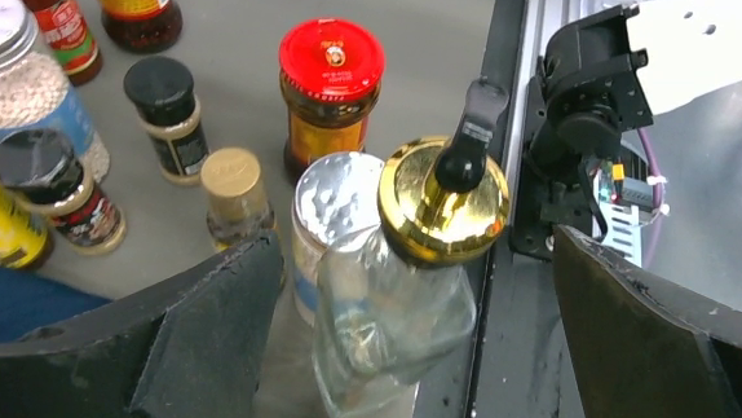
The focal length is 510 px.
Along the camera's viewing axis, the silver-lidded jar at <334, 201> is 9.7 in out.
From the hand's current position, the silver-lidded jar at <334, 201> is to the left.
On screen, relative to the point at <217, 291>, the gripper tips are higher.
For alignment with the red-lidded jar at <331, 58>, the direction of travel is left.
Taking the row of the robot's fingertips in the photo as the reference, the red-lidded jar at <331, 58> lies above it.
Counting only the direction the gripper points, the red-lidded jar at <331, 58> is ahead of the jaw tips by 6.9 in.
